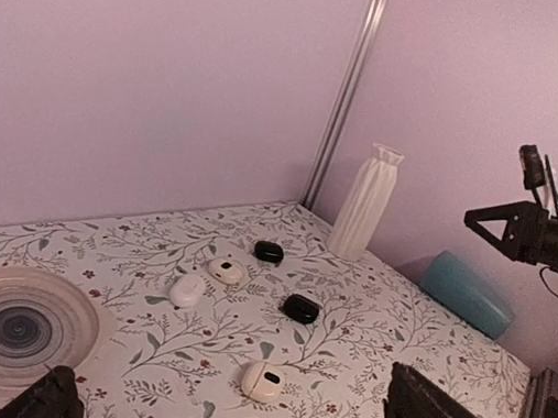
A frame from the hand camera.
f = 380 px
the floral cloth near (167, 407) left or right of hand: left
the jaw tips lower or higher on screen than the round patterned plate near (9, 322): lower
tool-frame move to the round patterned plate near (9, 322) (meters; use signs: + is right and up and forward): (-0.247, -0.185, 0.196)
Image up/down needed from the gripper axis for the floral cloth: down
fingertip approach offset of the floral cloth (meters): 0.153
